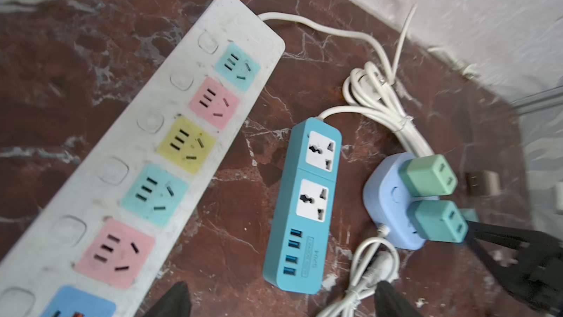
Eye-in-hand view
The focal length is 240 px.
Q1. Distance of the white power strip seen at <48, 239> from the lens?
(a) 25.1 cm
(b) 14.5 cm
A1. b

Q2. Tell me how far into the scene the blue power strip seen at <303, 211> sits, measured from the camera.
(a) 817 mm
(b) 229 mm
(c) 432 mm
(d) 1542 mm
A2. b

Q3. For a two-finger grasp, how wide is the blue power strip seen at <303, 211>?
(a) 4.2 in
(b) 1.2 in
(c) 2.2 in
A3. c

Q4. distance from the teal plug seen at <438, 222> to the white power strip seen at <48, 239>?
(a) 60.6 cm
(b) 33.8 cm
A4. b

